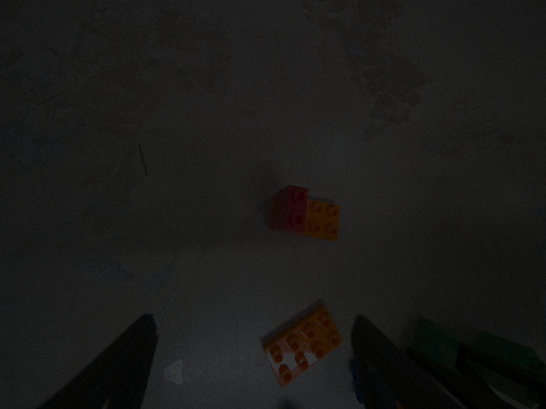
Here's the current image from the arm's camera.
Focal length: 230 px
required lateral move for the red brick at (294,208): right
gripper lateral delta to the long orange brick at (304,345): 4 cm to the right
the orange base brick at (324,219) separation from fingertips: 13 cm
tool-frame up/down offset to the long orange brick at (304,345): 10 cm down
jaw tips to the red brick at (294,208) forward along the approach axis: 9 cm
